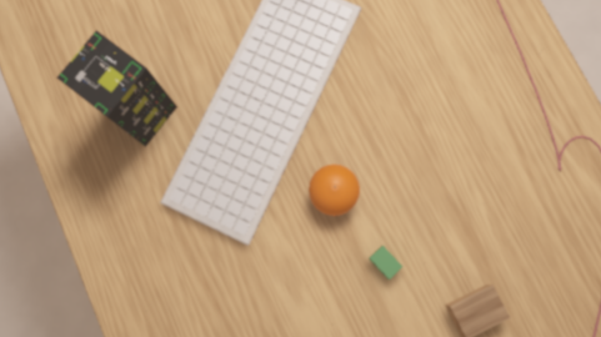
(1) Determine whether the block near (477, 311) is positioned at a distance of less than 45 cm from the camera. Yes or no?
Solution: no
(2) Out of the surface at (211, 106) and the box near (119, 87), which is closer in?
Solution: the box near (119, 87)
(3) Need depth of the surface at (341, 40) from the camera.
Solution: 100.4 cm
